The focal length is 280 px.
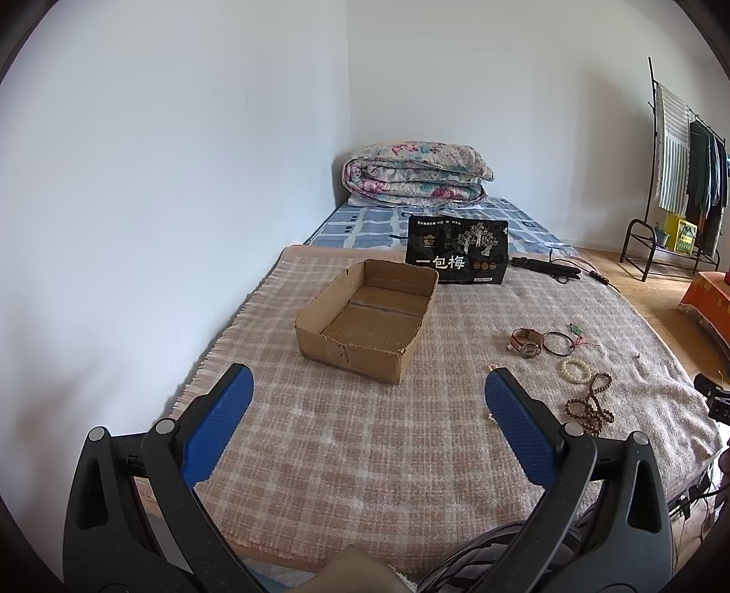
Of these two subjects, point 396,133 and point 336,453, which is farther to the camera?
point 396,133

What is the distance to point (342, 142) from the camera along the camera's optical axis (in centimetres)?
143.6

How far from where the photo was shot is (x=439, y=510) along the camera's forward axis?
8.46 inches

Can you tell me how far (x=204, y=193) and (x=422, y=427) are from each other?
0.499m

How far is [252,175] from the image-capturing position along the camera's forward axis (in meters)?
0.570

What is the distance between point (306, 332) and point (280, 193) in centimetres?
50.1

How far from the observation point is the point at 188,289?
1.311ft

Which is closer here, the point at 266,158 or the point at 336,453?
the point at 336,453

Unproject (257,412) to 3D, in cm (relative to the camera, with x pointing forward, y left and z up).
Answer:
(33.2, 14.6, -16.7)

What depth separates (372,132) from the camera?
161.1 centimetres

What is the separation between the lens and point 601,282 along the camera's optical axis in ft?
1.991

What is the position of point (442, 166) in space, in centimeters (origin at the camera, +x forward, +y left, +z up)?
(121.5, -36.2, 57.3)

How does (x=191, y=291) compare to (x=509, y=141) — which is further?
(x=509, y=141)

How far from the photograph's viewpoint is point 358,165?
124.8 cm

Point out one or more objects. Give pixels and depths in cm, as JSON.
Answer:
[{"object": "cardboard box", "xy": [365, 319], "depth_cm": 50.8}, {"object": "bed", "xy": [365, 456], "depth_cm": 28.1}]

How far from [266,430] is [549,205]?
213.0 cm

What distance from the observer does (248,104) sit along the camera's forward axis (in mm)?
491

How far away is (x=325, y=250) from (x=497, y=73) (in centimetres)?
167.3
